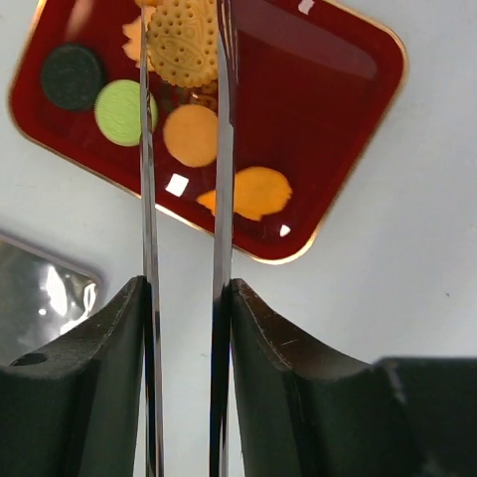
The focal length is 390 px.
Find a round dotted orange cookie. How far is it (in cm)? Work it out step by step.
Location: (183, 25)
Edges: (148, 43), (216, 43)
Apparent span = 216 - 148 = 68 px
Real span ≈ 3.5 cm
Distance from the camera = focal length × real span / apparent span = 390 × 3.5 / 68 = 20.1 cm
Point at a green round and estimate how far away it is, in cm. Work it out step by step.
Location: (117, 108)
Edges: (116, 81), (118, 144)
Apparent span = √((118 - 116)² + (144 - 81)²) = 63 px
Real span ≈ 4.4 cm
Distance from the camera = focal length × real span / apparent span = 390 × 4.4 / 63 = 27.2 cm
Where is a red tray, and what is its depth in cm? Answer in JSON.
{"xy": [322, 70], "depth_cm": 26.1}
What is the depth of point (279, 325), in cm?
9.6
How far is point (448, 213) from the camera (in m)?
0.27
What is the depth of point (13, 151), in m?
0.30
